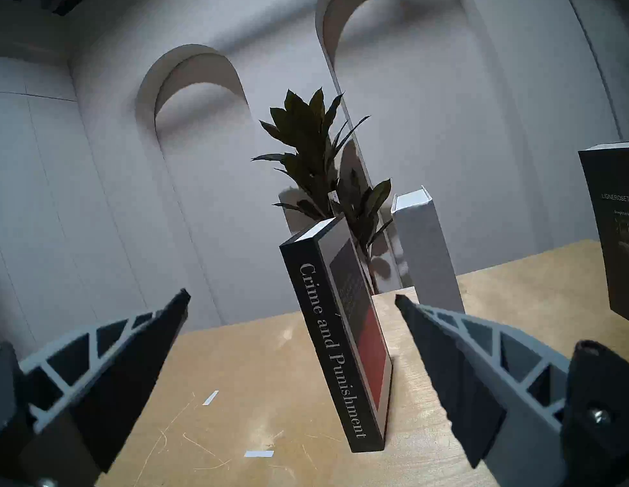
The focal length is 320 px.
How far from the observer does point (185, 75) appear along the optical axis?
1909 mm

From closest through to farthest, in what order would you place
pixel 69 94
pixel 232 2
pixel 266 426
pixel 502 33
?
pixel 266 426 → pixel 502 33 → pixel 232 2 → pixel 69 94

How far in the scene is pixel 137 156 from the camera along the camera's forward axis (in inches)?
74.47

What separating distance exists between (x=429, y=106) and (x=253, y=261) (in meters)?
1.42

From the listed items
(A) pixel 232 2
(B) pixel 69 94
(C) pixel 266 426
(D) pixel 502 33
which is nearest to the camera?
(C) pixel 266 426

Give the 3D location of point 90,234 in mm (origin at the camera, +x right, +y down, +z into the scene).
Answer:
(-1425, -44, 1830)

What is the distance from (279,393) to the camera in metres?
0.54

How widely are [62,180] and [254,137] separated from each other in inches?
48.47

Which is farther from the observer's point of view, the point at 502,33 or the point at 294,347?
the point at 502,33

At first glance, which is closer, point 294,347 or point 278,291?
point 294,347

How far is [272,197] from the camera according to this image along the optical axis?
1.94 metres

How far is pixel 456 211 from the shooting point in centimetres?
173.1

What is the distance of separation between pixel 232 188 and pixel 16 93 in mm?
1459

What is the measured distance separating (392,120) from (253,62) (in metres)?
0.84

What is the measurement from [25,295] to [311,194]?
1.56 m

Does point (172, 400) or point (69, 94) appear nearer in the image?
point (172, 400)

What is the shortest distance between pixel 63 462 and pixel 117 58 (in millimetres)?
2475

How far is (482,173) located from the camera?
5.410ft

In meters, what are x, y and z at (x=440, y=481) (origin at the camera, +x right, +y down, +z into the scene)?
(0.128, 0.242, 0.292)

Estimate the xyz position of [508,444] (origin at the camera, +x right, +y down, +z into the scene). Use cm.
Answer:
(4.5, 4.7, 6.6)

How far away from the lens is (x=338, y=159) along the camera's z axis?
1632 millimetres

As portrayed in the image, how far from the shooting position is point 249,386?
0.59 meters

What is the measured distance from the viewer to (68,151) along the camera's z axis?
176.3 cm
